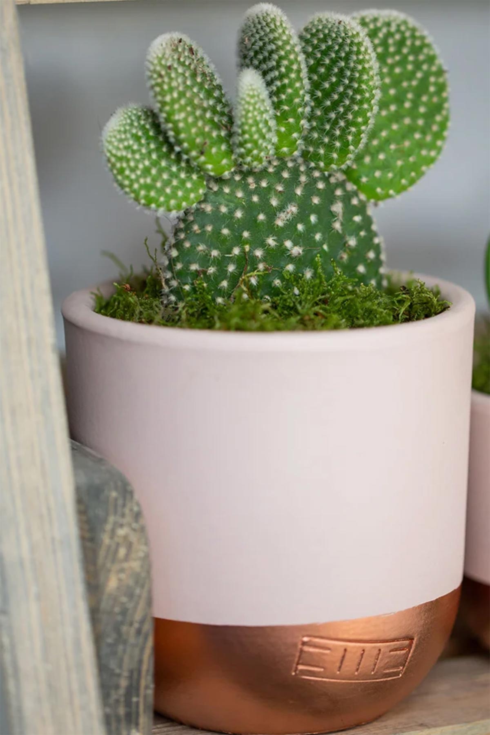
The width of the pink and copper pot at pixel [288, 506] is 8.0 cm.
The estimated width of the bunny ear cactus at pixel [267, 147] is 6.7 cm.
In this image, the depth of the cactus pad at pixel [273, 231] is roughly 28.0 cm.
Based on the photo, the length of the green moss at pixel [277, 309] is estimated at 7.3 cm.
